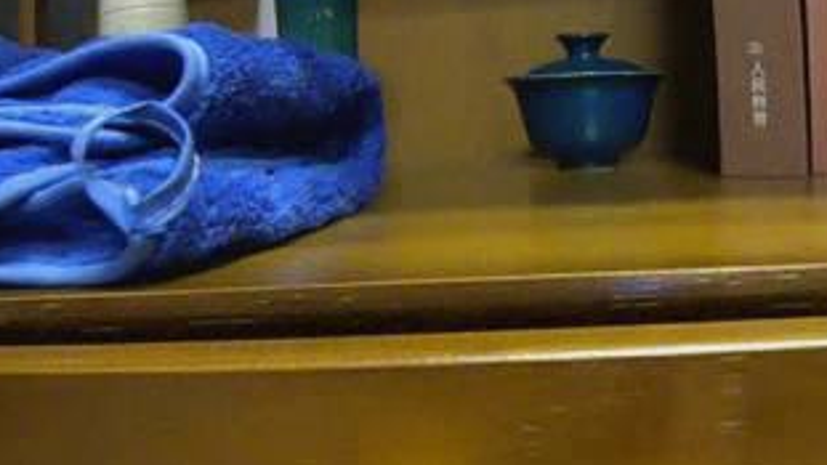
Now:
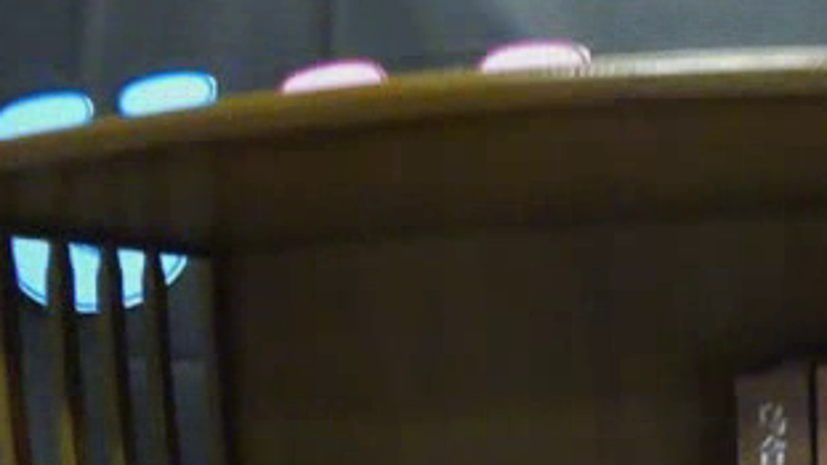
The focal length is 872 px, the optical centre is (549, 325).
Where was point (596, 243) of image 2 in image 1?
out of view
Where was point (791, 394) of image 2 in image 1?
out of view
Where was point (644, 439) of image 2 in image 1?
out of view
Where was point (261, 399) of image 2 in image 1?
out of view
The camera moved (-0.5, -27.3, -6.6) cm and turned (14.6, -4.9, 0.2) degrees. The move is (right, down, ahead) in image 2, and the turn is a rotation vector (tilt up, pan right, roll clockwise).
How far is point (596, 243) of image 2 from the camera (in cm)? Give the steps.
Same point in image 1: out of view, so can't triangulate
Depth ≈ 57.0 cm
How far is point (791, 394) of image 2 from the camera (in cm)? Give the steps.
Same point in image 1: out of view, so can't triangulate
Depth ≈ 39.8 cm
